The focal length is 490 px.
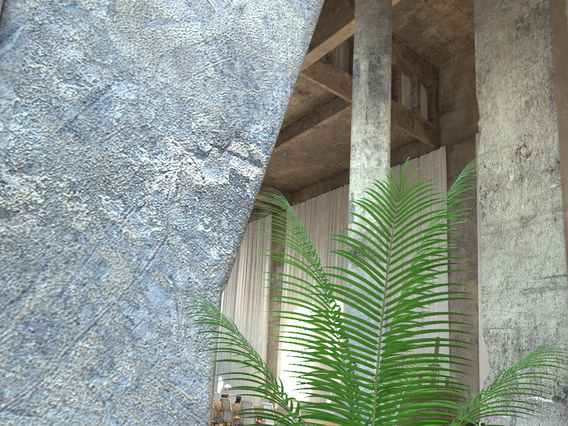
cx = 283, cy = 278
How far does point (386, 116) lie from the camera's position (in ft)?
13.5

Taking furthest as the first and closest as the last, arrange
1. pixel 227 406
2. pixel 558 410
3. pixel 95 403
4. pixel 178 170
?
1. pixel 227 406
2. pixel 558 410
3. pixel 178 170
4. pixel 95 403

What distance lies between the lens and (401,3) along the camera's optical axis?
1302 centimetres

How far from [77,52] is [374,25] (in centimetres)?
376

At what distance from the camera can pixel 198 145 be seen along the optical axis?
4.53 feet

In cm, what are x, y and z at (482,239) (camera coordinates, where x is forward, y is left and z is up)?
(384, -156, 31)

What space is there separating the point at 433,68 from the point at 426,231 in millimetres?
16778

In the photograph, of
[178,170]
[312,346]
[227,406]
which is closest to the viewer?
[312,346]

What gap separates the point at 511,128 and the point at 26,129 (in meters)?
3.67

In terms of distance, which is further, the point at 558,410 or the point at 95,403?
the point at 558,410

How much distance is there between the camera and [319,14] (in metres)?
1.77

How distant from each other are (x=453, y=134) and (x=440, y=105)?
1.25 m

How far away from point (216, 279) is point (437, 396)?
4.83 meters

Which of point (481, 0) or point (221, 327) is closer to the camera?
point (481, 0)

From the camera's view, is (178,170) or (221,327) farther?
(221,327)

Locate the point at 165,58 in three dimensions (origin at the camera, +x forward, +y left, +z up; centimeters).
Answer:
(135, 33, 61)

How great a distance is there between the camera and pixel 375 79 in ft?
13.8

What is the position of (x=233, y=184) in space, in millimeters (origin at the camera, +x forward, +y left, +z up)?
(1437, 150, 277)

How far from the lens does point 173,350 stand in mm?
1255

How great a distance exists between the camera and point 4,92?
109cm

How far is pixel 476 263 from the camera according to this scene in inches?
523

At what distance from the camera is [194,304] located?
1.31 m

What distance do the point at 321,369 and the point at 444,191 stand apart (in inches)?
577
